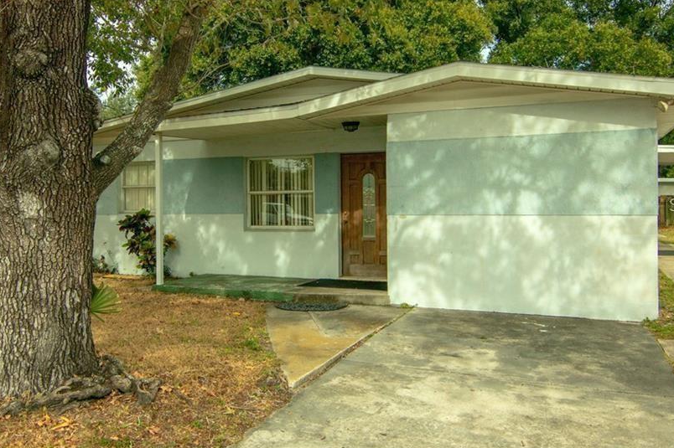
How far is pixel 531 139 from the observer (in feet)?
24.5

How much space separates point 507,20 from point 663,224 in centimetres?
1394

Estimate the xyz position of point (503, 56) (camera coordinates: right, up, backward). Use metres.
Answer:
(6.22, 6.28, -21.58)

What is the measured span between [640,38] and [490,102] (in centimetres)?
1901

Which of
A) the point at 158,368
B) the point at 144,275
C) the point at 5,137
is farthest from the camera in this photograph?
the point at 144,275

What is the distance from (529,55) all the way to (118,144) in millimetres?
19541

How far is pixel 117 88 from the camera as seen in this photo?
10141 mm

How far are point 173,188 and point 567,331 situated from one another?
7.46m

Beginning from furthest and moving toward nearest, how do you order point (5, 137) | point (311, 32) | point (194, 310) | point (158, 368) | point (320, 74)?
point (311, 32) → point (320, 74) → point (194, 310) → point (158, 368) → point (5, 137)

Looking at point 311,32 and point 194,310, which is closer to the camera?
point 194,310

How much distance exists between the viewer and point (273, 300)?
28.4 ft

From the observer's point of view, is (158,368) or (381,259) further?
(381,259)

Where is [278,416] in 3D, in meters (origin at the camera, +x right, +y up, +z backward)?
(-0.42, -1.39, -4.21)

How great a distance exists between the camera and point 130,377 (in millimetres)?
4348

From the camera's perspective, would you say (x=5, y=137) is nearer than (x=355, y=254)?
Yes

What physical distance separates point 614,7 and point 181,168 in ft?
67.9

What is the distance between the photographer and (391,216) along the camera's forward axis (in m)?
8.22

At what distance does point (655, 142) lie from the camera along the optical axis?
22.5 ft

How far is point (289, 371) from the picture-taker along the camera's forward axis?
5123mm

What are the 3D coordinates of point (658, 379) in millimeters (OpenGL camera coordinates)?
(2736, -1326, -5050)

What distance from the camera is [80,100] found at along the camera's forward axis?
163 inches

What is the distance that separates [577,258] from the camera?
24.0 ft

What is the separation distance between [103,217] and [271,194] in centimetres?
397
